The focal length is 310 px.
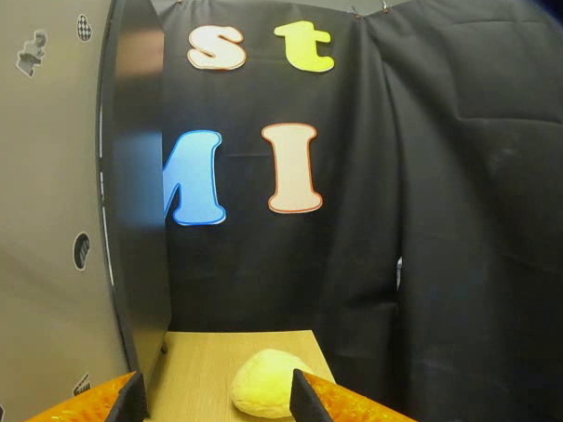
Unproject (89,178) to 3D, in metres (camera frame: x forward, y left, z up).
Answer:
(0.251, 0.186, 0.043)

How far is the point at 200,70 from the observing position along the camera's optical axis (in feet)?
2.569

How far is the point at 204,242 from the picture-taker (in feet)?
2.537

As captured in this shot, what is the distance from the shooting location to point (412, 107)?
769 millimetres

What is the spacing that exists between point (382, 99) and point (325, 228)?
0.495 meters

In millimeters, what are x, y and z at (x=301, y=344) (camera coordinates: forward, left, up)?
(672, -64, -370)

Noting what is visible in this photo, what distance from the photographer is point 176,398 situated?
0.410 meters

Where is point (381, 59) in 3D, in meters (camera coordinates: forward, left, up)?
(0.849, -0.363, 0.586)

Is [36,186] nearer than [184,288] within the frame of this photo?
Yes

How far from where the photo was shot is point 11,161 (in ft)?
0.447

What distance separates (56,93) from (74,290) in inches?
8.08

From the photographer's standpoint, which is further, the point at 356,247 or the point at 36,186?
the point at 356,247

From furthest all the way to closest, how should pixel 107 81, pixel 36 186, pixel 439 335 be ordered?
pixel 439 335 → pixel 107 81 → pixel 36 186

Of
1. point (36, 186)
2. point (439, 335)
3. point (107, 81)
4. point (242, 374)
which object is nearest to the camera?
point (36, 186)

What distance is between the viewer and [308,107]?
2.783 feet

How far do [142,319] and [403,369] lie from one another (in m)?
0.730

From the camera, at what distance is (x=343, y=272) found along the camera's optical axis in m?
0.824

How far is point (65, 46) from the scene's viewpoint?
184mm

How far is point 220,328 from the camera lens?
78.5 cm

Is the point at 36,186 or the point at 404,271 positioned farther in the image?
the point at 404,271

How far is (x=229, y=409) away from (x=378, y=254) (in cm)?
59.3

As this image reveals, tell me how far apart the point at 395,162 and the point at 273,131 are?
0.361m

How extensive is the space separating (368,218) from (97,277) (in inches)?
28.55
